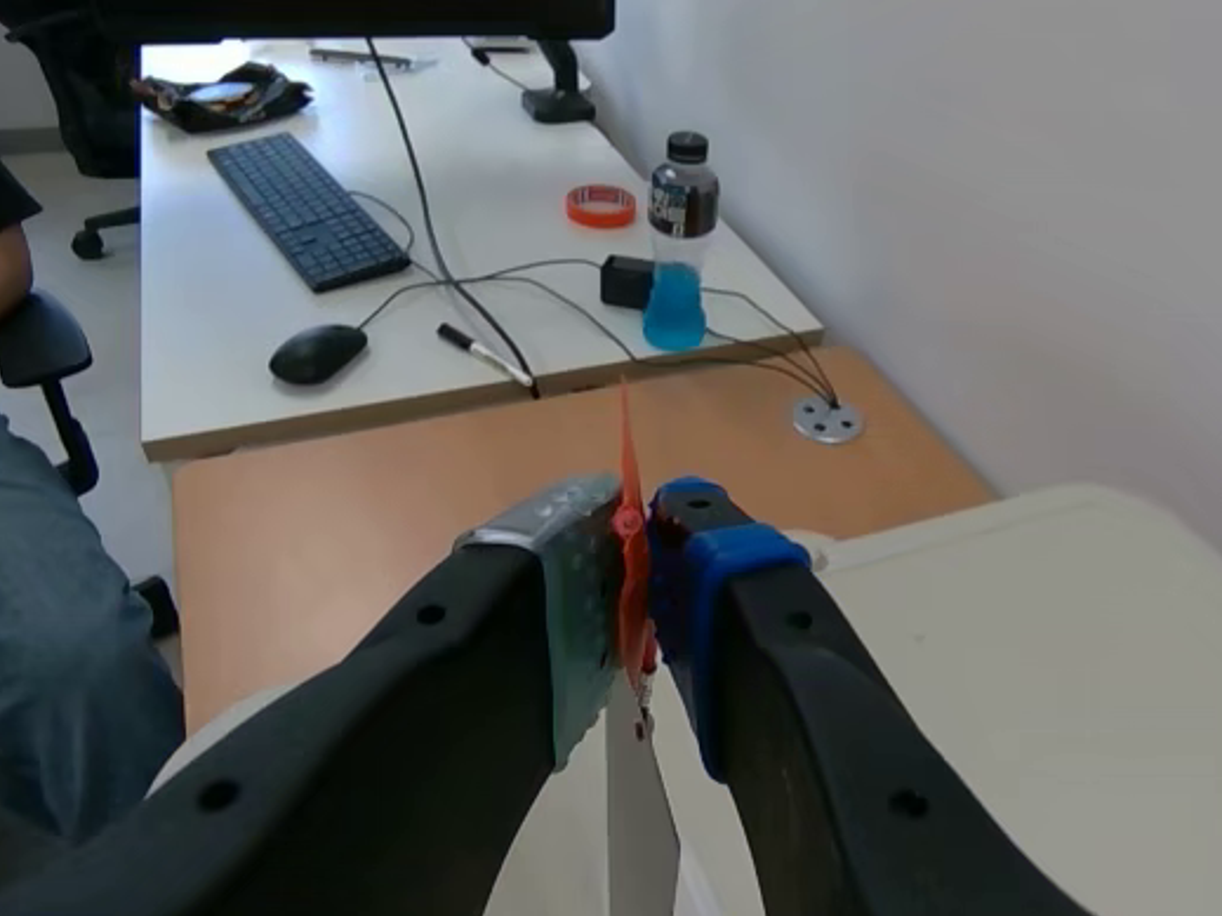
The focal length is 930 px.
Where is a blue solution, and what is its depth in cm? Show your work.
Pixel: (674, 314)
Edges: (674, 264), (674, 349)
Size in the image = 349 - 264 = 85 px
Actual size ≈ 9.1 cm
Depth = focal length × actual size / size in the image = 930 × 9.1 / 85 = 99.6 cm
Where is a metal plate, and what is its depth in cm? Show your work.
Pixel: (825, 425)
Edges: (793, 412), (864, 431)
Size in the image = √((864 - 793)² + (431 - 412)²) = 73 px
Actual size ≈ 7.5 cm
Depth = focal length × actual size / size in the image = 930 × 7.5 / 73 = 95.5 cm
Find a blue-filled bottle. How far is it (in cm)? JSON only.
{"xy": [683, 189], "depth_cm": 89.2}
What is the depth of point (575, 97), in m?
1.488
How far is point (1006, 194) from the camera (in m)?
0.797
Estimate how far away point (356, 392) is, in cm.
89.2
